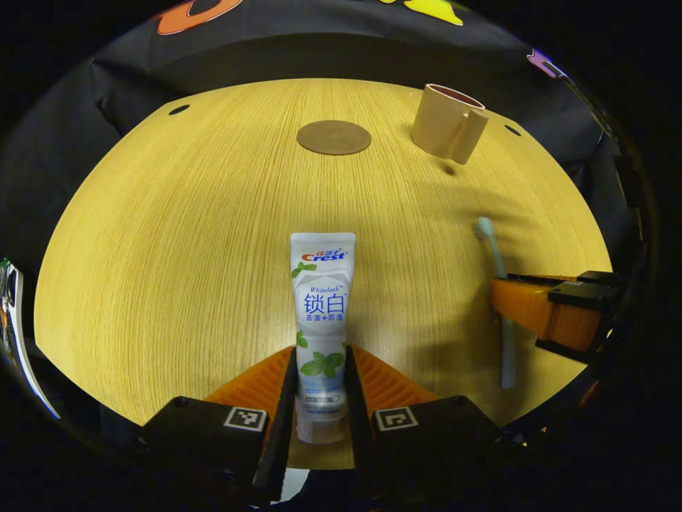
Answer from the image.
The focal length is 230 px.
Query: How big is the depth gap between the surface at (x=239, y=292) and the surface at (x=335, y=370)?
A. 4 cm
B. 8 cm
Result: A
